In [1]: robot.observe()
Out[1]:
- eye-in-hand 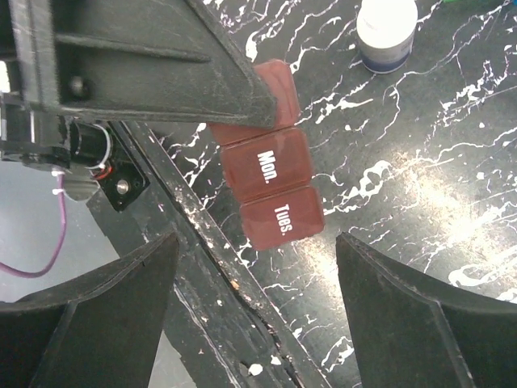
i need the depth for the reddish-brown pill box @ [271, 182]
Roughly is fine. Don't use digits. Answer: six inches
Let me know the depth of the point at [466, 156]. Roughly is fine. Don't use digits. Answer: twelve inches
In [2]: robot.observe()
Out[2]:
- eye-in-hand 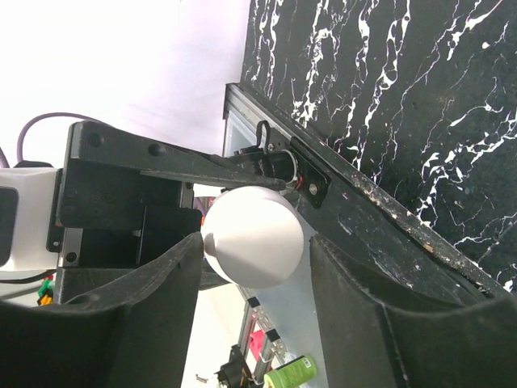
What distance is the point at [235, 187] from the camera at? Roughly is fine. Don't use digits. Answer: eight inches
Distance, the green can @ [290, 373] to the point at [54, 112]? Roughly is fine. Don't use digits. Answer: twenty-nine inches
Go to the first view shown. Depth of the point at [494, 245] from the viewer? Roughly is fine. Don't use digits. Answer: twelve inches
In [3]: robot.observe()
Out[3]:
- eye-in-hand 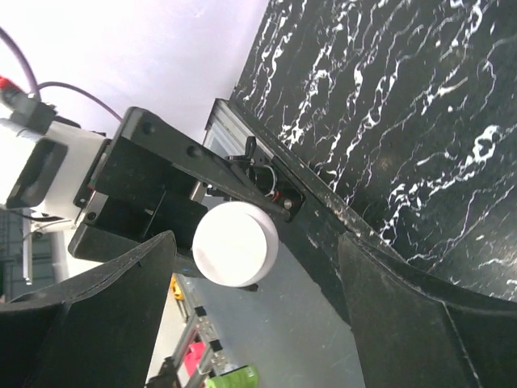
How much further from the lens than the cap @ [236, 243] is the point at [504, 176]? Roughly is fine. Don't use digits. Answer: seven inches
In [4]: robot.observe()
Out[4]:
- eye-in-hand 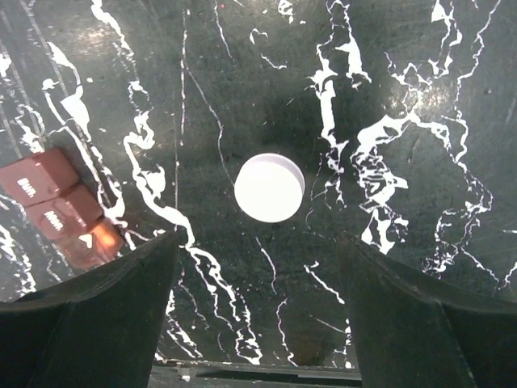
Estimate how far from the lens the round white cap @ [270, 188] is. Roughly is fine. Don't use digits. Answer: seven inches
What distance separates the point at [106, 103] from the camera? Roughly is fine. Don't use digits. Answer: seven inches
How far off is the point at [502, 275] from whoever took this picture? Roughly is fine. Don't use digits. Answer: eight inches
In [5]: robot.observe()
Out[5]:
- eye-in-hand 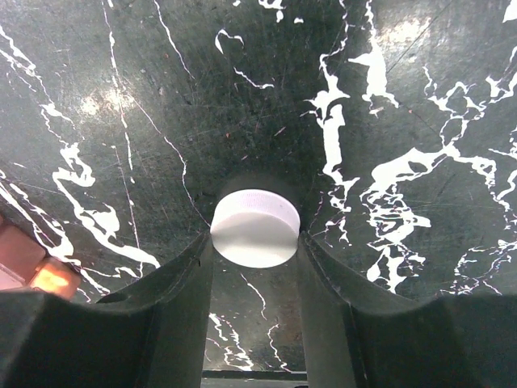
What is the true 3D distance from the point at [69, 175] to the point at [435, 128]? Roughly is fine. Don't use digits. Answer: six inches
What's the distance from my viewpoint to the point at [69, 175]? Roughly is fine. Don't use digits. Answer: five inches
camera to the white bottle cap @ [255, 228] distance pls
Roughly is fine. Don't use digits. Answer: five inches
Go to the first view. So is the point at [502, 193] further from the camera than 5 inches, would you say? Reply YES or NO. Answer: YES
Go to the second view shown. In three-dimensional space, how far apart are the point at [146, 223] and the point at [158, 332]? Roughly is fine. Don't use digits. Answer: five inches
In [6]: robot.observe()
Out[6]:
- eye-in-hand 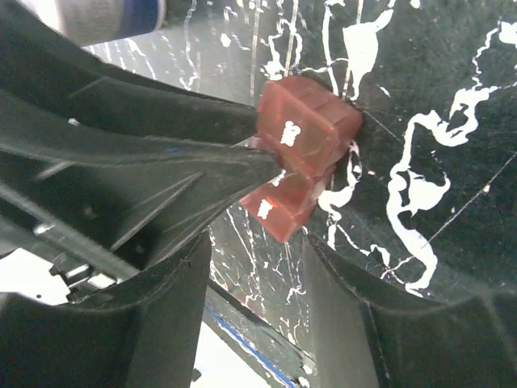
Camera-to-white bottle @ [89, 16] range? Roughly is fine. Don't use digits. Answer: six inches
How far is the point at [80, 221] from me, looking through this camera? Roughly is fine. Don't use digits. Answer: five inches
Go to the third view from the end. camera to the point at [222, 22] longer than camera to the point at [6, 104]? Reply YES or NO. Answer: NO
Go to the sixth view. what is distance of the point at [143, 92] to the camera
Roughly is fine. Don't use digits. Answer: six inches
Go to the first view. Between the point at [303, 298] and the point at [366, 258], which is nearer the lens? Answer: the point at [366, 258]
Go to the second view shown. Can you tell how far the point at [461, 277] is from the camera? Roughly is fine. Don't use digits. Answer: fourteen inches
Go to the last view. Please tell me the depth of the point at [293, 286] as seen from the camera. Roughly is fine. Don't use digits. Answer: ten inches
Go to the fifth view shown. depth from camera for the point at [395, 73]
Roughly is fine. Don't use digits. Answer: four inches
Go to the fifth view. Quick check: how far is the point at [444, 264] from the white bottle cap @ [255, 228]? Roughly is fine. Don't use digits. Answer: four inches
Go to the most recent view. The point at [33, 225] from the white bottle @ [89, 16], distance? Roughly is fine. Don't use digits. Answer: four inches
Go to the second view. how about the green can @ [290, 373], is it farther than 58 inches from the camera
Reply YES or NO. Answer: NO
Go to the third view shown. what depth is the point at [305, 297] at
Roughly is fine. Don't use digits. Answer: twenty-three inches
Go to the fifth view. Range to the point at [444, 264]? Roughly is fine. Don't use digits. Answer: six inches
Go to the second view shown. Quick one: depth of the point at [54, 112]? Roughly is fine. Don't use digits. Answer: twenty-five inches
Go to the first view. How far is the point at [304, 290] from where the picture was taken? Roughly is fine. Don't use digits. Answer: fourteen inches
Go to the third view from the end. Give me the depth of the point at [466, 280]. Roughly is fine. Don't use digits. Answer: eight inches
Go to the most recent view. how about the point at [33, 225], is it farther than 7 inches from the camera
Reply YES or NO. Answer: NO
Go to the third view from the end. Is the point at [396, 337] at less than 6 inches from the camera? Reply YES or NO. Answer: YES
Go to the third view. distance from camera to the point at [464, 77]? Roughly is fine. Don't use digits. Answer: fifteen inches
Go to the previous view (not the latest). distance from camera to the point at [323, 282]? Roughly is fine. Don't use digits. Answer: three inches
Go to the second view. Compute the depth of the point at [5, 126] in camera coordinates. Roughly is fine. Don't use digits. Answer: twenty-four inches
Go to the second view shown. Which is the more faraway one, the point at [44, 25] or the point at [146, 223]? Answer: the point at [44, 25]
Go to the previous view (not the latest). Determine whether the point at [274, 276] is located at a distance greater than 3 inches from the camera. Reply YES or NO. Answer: YES
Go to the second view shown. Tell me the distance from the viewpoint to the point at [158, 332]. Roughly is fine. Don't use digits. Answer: three inches
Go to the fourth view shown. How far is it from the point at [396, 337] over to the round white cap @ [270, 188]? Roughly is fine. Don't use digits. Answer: four inches
